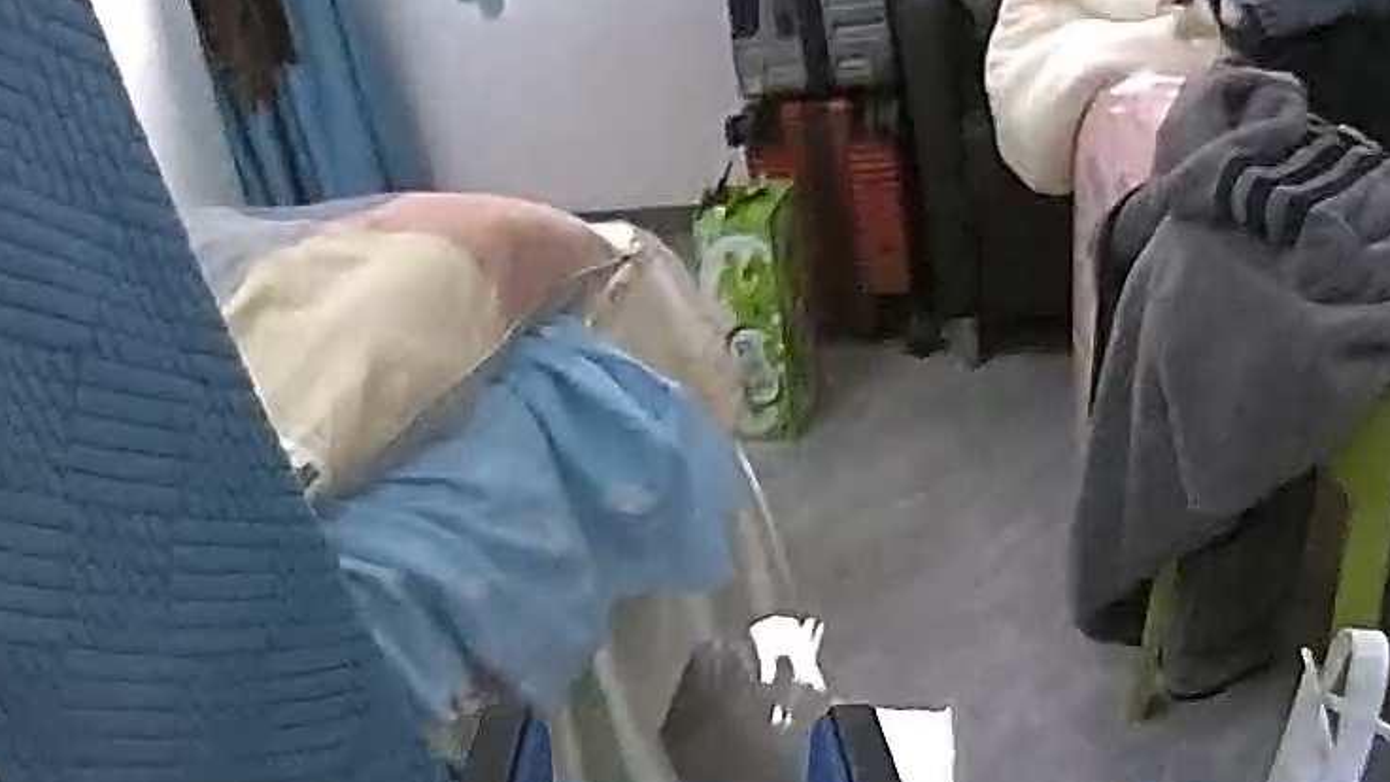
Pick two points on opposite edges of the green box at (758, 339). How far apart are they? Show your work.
True size ≈ 37.0 cm
Edges: (740, 184), (770, 437)
Size in pixels = sqrt((770 - 740)^2 + (437 - 184)^2) = 255 px
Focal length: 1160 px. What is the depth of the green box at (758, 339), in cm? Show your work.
Distance from the camera = focal length * true size / size in pixels = 1160 * 37.0 / 255 = 168.3 cm
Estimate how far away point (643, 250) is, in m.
1.007
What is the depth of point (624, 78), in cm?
239.8
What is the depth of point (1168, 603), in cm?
101.0
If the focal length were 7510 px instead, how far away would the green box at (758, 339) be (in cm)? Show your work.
Distance from the camera = focal length * true size / size in pixels = 7510 * 37.0 / 255 = 1089.7 cm
